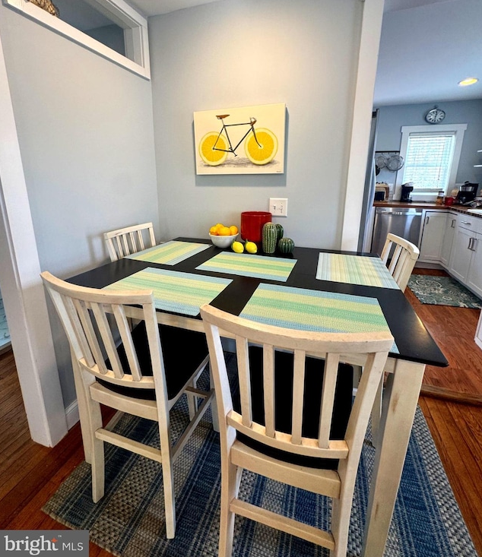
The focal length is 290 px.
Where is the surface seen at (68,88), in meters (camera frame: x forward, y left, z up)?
(1.38, 0.82, 0.90)

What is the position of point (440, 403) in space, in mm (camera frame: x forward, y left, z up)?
(1748, -1201, -756)

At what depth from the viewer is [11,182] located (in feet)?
3.69

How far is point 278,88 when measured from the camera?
5.58 ft

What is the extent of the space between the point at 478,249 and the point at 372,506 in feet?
10.8

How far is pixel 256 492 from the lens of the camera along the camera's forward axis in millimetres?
1244

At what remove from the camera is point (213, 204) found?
2015 mm

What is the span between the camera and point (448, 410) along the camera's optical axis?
1.69m

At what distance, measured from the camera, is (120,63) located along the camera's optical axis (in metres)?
1.66

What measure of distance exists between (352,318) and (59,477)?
4.72ft

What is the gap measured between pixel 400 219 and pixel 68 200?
431cm

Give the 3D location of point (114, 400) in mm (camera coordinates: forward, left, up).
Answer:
(1082, 473, -457)

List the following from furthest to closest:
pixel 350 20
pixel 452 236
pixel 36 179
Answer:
pixel 452 236
pixel 350 20
pixel 36 179

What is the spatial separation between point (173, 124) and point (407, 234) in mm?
3761

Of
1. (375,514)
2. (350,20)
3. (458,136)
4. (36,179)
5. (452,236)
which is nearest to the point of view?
(375,514)

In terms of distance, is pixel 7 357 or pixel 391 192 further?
pixel 391 192

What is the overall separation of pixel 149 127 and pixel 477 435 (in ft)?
8.76

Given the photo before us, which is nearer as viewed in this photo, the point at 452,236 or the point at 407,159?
the point at 452,236

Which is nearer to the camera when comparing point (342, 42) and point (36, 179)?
point (36, 179)

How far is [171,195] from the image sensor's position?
6.91 ft

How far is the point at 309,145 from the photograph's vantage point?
173 centimetres

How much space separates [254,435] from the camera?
0.81 m

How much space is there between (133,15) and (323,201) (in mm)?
1573
